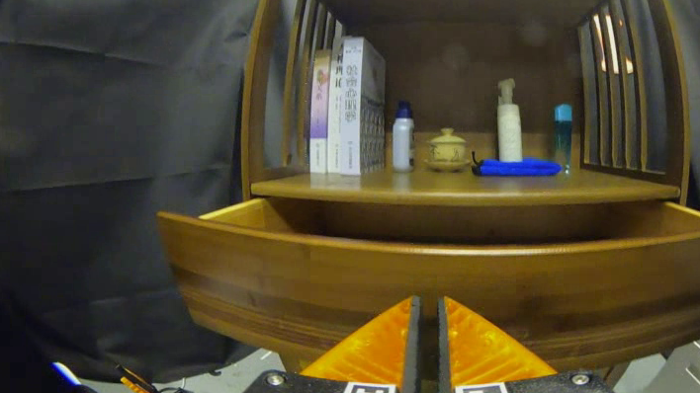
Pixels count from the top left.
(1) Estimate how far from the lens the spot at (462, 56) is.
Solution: Looks like 59.9 centimeters.
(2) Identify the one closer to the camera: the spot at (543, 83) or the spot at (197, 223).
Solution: The spot at (197, 223) is nearer.
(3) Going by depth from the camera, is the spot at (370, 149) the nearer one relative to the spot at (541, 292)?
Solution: no
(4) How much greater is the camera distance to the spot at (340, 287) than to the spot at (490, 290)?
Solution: 3.0 centimeters farther.
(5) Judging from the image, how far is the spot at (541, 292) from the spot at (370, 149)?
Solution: Best guess: 44.5 centimeters.
